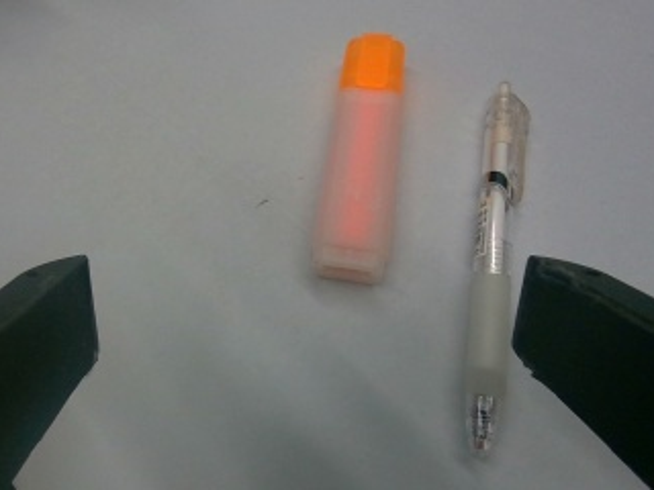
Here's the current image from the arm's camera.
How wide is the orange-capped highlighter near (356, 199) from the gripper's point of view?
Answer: 2.4 cm
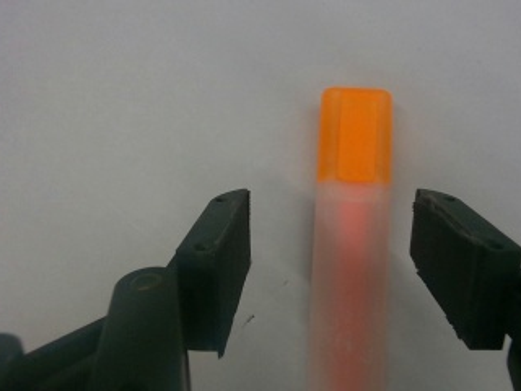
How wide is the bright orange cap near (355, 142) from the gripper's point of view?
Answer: 2.5 cm
